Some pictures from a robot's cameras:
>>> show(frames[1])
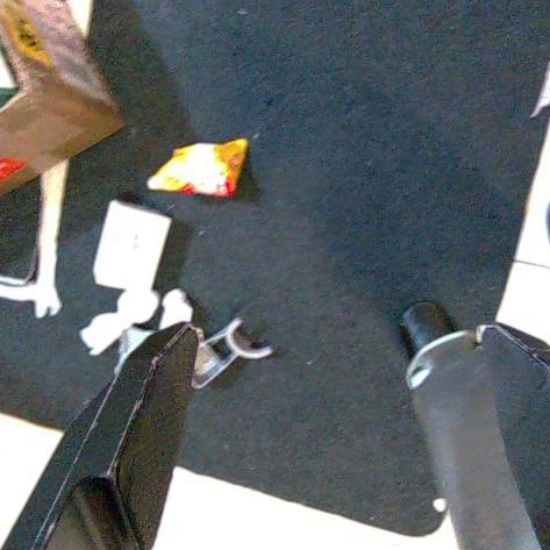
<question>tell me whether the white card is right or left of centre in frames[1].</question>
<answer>left</answer>
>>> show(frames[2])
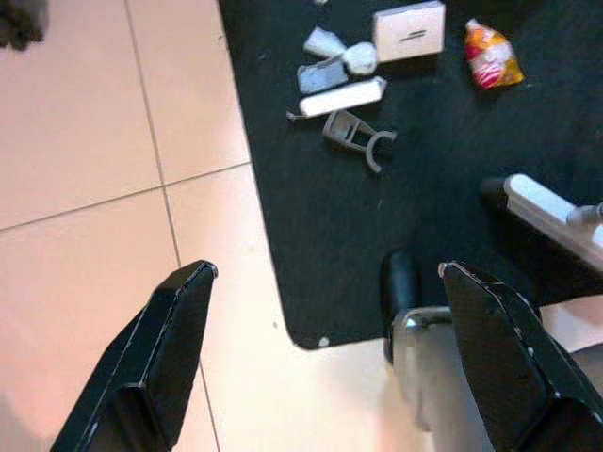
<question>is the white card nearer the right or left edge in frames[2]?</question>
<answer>right</answer>
